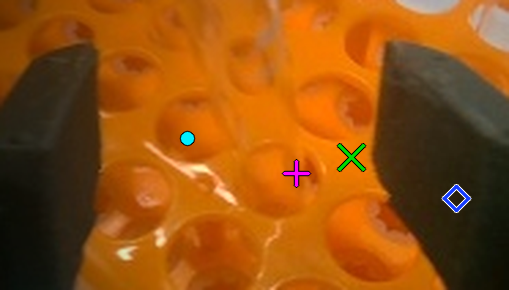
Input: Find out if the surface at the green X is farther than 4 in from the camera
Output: yes
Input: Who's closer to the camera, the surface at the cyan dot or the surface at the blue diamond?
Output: surface at the blue diamond
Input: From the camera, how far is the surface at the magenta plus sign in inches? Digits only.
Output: 5.1
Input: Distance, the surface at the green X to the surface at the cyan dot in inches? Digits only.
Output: 1.4
